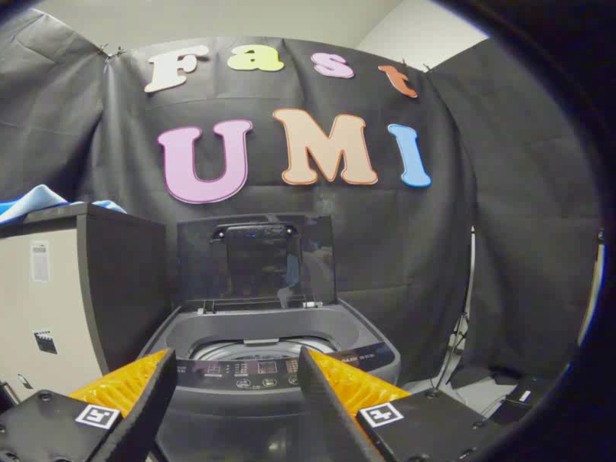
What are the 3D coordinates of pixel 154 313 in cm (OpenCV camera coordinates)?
(-27.7, 17.5, 37.4)

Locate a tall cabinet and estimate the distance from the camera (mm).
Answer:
(53, 307), 170 mm

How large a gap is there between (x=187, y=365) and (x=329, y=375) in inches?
9.80

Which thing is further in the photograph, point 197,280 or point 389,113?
point 389,113

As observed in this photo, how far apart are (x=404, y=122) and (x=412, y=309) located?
2.777ft

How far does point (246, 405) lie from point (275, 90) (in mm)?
993

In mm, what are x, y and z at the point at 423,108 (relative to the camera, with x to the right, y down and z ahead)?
(605, -675, 984)

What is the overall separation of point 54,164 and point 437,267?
56.06 inches

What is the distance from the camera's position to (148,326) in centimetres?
33.9

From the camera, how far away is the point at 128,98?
2.197ft

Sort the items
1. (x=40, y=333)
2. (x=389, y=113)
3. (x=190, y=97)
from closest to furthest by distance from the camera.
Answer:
(x=40, y=333) < (x=190, y=97) < (x=389, y=113)

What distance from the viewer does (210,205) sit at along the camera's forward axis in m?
0.706

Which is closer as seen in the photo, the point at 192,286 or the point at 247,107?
the point at 192,286

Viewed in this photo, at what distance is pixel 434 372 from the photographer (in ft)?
3.125

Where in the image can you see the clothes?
(32, 200)

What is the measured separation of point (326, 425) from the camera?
72 millimetres

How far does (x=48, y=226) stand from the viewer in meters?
0.178

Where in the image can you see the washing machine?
(268,398)

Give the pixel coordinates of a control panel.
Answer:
[257,369]

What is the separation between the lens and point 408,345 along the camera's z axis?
86.7 cm

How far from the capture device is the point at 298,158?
0.755 m
